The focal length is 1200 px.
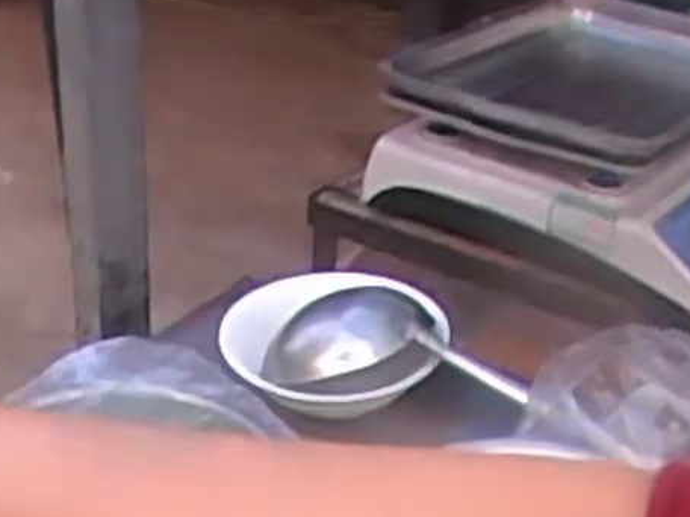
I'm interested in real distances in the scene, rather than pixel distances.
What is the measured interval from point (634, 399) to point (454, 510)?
16.20 inches

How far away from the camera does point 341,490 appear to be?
319 mm

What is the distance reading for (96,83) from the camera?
1.036 m

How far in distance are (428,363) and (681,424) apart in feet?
0.609

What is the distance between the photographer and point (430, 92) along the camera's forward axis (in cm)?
95.0

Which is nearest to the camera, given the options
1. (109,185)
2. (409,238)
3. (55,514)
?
(55,514)

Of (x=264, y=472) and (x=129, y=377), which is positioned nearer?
(x=264, y=472)

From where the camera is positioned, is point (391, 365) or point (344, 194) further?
point (344, 194)

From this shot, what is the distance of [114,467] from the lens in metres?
0.295

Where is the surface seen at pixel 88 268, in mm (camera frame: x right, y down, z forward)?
(-226, 9, 1084)

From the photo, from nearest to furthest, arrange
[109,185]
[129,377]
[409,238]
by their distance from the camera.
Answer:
[129,377]
[409,238]
[109,185]

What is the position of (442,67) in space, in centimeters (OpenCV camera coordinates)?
(8.2, -16.1, 100.8)

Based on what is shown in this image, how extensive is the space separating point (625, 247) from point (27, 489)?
0.644 metres

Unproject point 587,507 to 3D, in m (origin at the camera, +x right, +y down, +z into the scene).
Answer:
(0.069, 0.071, 0.338)

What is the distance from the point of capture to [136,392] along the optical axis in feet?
2.584

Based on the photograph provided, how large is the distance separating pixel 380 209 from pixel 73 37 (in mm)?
285

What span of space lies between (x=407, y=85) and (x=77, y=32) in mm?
274

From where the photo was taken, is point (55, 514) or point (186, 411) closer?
point (55, 514)

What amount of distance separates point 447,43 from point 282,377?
1.139 feet

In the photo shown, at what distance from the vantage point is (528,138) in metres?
0.881

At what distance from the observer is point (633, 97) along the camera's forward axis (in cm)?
101.8

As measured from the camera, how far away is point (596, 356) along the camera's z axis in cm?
75.0

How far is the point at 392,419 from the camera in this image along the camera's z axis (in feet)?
2.728
